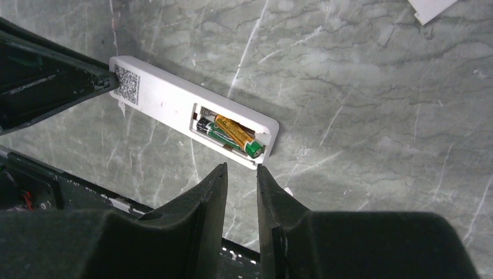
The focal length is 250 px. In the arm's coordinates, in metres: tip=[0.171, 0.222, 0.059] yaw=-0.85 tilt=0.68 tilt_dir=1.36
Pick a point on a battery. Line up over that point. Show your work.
Battery: at (249, 145)
Spot straight below the gripper: (263, 150)
Gap right in the image ≈ -0.009 m
Gap up in the image ≈ 0.004 m
Image right, in the arm's axes = (cos(yaw), sin(yaw)) = (cos(-0.85), sin(-0.85)) = (0.660, -0.751)
Image up, in the arm's axes = (-sin(yaw), cos(yaw)) = (0.751, 0.660)
Move = gap right × image right + gap up × image up = -0.009 × (0.660, -0.751) + 0.004 × (0.751, 0.660) = (-0.003, 0.009) m
Goal = tip + move = (0.171, 0.222) + (-0.003, 0.009) = (0.168, 0.231) m
Length of the move = √((-0.003)² + 0.009²) = 0.009 m
Lined up to begin with (within 0.02 m)? 0.009 < 0.02, so yes
